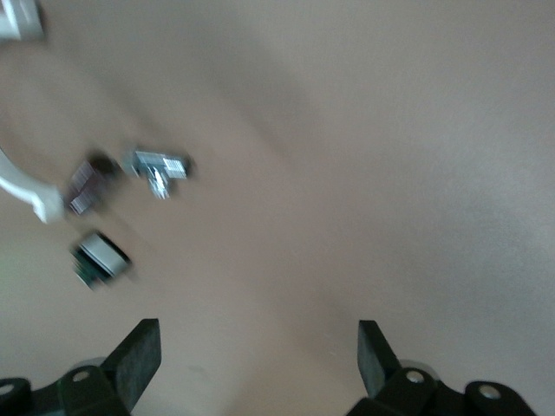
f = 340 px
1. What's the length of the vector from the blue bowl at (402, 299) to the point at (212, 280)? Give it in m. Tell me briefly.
I don't see a blue bowl.
2. Tell me the distance from the viewpoint to the point at (268, 386). Give it in m. Tell me briefly.
Roughly 0.406 m.
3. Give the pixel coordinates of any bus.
No bus in view, so I can't say.
4. Measure how far the point at (349, 211) and the point at (287, 310) are from each other. Give it in m. Tell me briefly.
I'd say 0.131 m.
